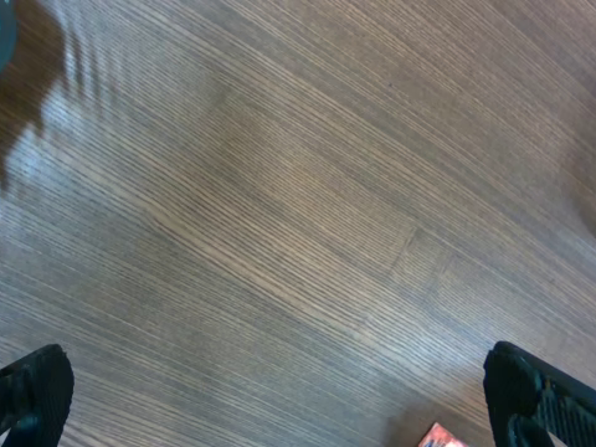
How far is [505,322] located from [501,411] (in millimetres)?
265

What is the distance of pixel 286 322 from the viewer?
268 millimetres

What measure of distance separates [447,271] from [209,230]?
179mm

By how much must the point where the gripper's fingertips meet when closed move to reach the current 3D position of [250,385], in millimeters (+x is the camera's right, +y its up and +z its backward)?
(-26, -71, -165)

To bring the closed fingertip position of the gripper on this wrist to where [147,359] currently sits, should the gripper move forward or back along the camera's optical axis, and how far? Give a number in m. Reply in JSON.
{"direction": "forward", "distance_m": 0.146}

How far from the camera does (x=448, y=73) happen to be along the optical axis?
31.0cm

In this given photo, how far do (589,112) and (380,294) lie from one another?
24.7 centimetres

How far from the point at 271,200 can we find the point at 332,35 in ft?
0.41

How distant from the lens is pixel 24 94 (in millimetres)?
223

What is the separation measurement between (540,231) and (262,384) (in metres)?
0.25

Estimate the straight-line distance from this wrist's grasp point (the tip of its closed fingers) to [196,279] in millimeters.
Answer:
166

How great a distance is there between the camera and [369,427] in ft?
0.93

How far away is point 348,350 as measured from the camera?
0.28m

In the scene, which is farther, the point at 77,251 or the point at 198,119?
the point at 198,119

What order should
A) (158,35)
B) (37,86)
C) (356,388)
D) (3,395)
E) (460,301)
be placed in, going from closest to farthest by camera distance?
(3,395) → (37,86) → (158,35) → (356,388) → (460,301)

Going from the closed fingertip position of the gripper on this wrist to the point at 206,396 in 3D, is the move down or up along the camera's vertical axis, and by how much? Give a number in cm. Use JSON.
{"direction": "down", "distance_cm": 7.5}

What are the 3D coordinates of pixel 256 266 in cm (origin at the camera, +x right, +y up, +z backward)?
(-2.7, -2.8, -26.2)

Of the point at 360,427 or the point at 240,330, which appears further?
the point at 360,427

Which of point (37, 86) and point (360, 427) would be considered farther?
point (360, 427)

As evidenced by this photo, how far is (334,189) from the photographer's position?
0.919 feet

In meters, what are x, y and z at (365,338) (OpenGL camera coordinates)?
(0.047, -0.081, -0.285)

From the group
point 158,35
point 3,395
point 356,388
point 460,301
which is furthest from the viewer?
point 460,301

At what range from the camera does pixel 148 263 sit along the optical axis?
24.2cm

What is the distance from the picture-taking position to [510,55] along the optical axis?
0.33m

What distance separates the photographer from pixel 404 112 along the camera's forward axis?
0.30m

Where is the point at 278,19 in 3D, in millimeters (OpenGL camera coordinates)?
(-13, 138, -271)

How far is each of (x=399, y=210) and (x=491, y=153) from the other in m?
0.09
